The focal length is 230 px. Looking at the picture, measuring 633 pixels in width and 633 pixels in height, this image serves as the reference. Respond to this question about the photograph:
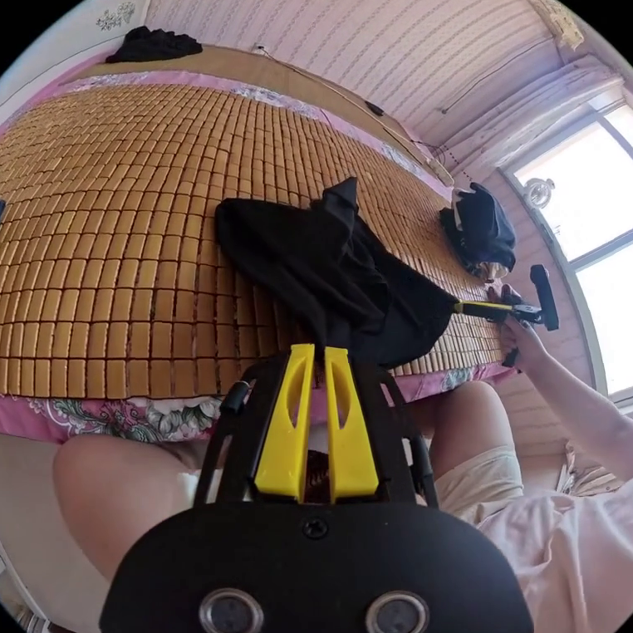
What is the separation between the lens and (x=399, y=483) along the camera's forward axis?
54 mm

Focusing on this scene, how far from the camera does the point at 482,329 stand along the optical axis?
2.194 ft

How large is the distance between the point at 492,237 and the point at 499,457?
2.217 ft

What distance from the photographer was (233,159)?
41.0 centimetres

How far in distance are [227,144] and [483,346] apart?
2.898ft

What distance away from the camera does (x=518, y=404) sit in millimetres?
1231

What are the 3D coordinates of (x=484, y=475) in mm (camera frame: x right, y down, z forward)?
(303, 276, 286)

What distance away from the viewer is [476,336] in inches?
24.59

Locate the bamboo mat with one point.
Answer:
(105, 212)

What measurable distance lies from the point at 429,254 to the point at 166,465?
0.78m

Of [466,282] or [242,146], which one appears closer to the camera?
[242,146]

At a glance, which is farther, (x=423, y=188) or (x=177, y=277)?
(x=423, y=188)

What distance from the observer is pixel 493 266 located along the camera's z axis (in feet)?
2.38

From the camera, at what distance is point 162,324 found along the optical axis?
9.50 inches

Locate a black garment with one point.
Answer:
(151,44)

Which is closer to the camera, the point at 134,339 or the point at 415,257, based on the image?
the point at 134,339

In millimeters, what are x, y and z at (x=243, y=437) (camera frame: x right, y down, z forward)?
(-25, 39, 69)

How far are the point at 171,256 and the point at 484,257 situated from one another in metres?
0.90

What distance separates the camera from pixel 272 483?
56mm

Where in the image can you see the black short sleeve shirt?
(321, 270)
